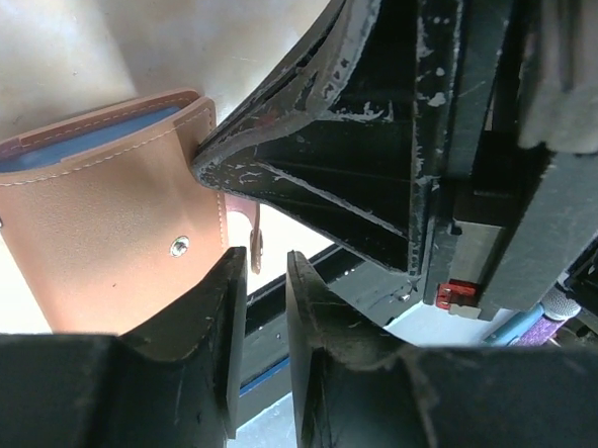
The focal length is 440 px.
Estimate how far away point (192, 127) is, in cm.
14.3
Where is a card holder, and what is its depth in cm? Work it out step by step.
Pixel: (105, 214)
Endpoints: (11, 253), (210, 189)
Size in the image = sqrt((210 - 11)**2 + (253 - 189)**2) = 209 px
True size ~ 6.6 cm
Depth = focal length * true size / size in the image = 440 * 6.6 / 209 = 13.9 cm
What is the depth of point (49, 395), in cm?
3.1
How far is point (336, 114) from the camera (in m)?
0.081
